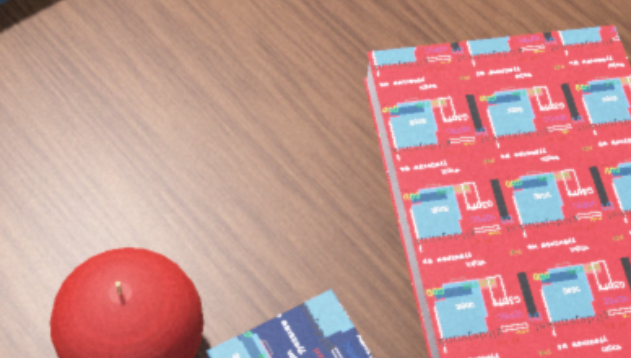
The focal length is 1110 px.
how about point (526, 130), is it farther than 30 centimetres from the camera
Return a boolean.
true
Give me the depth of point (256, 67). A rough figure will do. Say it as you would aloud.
seventy-one centimetres
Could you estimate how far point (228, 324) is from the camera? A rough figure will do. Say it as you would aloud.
sixty-one centimetres
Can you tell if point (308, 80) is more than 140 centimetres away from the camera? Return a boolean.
false
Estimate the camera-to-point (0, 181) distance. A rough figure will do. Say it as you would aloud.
sixty-six centimetres
